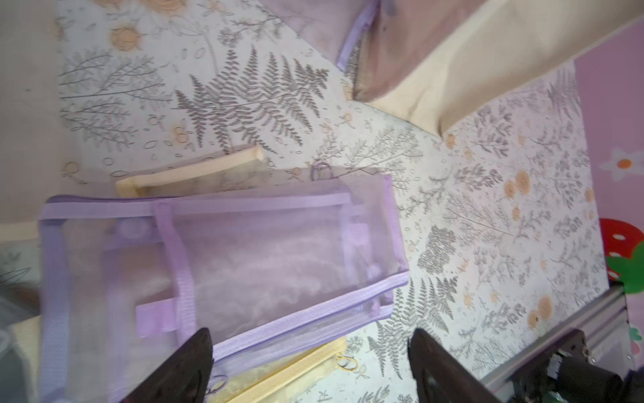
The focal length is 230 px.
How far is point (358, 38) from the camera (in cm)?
26.4
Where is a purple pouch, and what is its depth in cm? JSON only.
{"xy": [278, 266], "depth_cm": 20.3}
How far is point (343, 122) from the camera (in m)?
0.258
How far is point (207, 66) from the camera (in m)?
0.210
